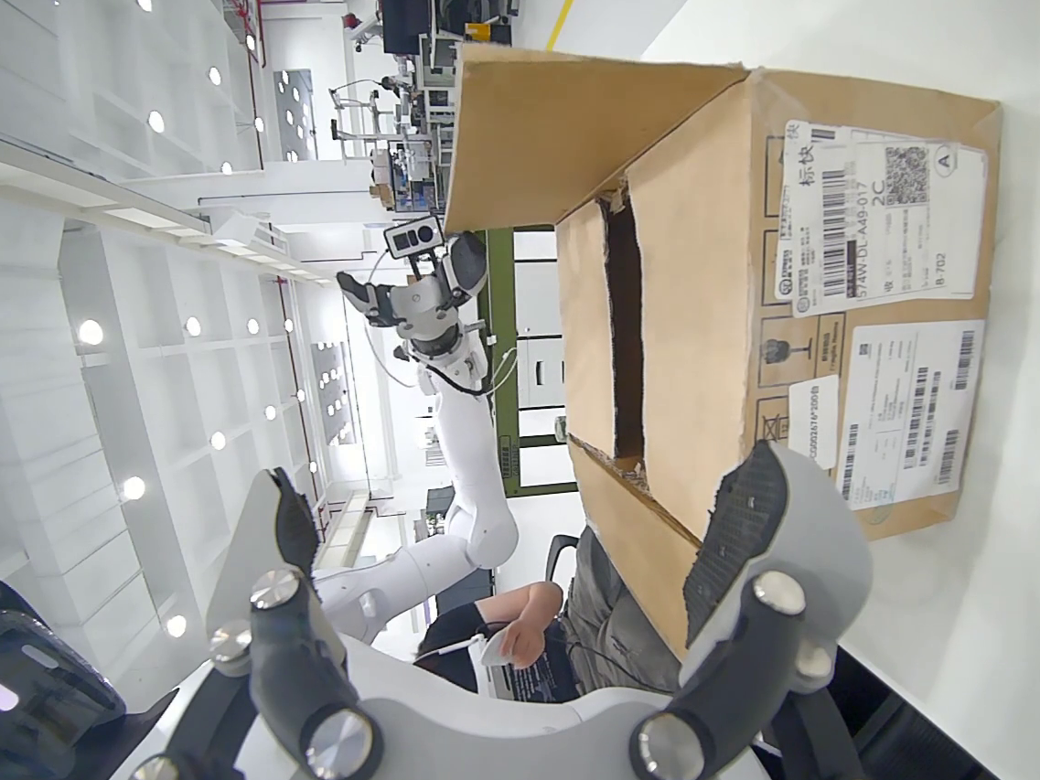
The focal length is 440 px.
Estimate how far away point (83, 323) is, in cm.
428.3
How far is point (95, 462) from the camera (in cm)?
420.6
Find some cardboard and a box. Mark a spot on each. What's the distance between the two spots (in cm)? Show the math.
Cardboard: pixel (653, 167), depth ≈ 25.4 cm
Box: pixel (776, 251), depth ≈ 18.7 cm
Gap in the image plane ≈ 8.9 cm
Depth gap = 25.4 − 18.7 = 6.7 cm
Total distance = √(gap in the image plane² + depth gap²) = √(8.9² + 6.7²) = 11.1 cm
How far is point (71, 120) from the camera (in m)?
3.593
